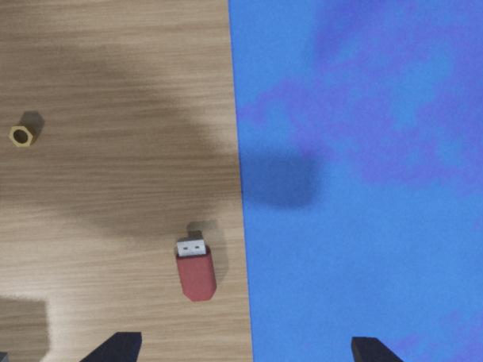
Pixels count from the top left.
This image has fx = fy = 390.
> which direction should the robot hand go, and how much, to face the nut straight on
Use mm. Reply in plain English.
Slide 109mm left and 54mm up.
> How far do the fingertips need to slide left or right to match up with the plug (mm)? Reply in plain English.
Something like 28mm left.
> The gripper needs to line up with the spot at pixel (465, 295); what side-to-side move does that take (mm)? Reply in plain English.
I'd say 129mm right.
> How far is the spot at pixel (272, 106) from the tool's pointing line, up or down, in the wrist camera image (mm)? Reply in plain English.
I'd say 67mm up.
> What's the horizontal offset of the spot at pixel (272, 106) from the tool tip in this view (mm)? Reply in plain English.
Estimate: 11mm right.
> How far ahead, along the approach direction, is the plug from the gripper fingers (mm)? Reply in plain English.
Approx. 64mm.
